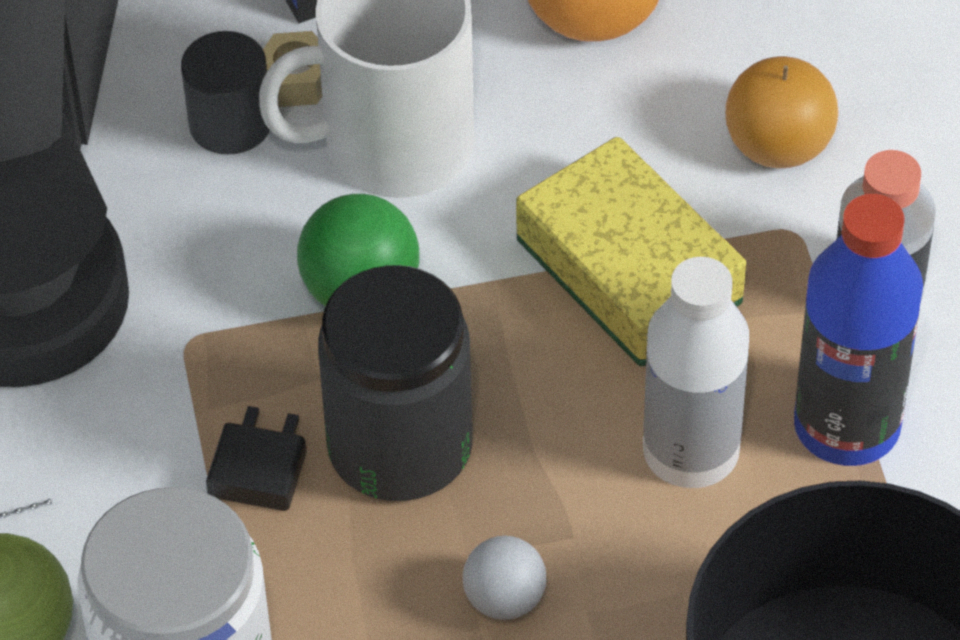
Planning a pinch grasp: is the jar at x=396, y=383 narrower than the 0.2 meters finger gap?
(A) Yes
(B) No
Answer:
A
Quick one: is the cylinder at x=224, y=91 under 0.02 meters wide?
(A) Yes
(B) No
Answer:
B
how far away is the drill bit at x=23, y=509 from the camera in this shot
(A) 4.8 meters
(B) 1.8 meters
(C) 3.0 meters
(D) 1.1 meters
Answer:
B
What's the 3D distance the cylinder at x=224, y=91 to the jar at x=396, y=383?
(A) 0.3 meters
(B) 0.4 meters
Answer:
A
